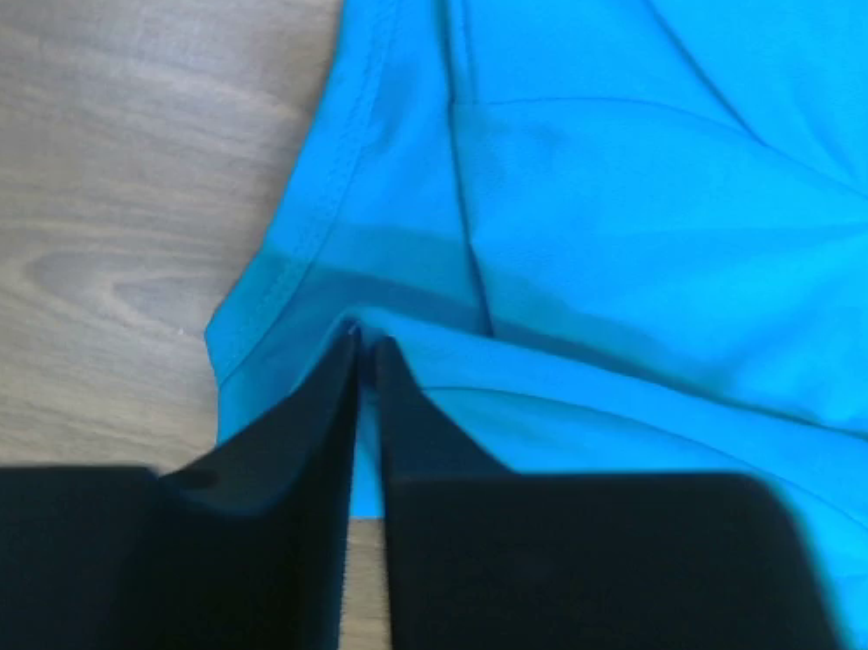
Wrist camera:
Prompt: State the distance between the gripper fingertips and the plain teal cloth t-shirt located at (x=619, y=166). Answer in a sentence.
Response: The gap from the gripper tips to the plain teal cloth t-shirt located at (x=619, y=166) is around 9.0 cm.

